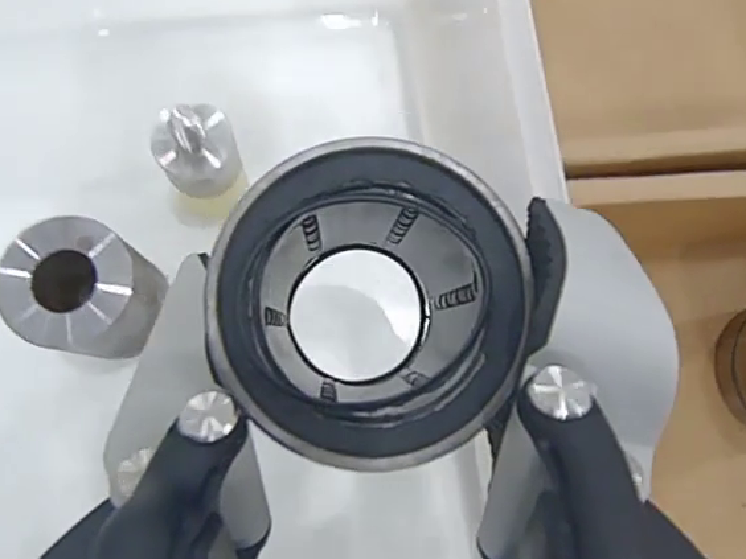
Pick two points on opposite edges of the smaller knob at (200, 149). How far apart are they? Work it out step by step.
True size ~ 2.4 cm
Opposite edges: (158, 164), (235, 138)
Size in the image = sqrt((235 - 158)**2 + (164 - 138)**2) = 81 px
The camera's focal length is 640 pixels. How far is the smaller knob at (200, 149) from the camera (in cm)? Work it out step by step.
Depth = focal length * true size / size in the image = 640 * 2.4 / 81 = 19.0 cm
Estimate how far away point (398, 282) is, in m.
0.236
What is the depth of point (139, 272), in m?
0.186
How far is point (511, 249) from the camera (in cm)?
10.7
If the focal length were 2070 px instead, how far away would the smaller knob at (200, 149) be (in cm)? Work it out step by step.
Depth = focal length * true size / size in the image = 2070 * 2.4 / 81 = 61.3 cm
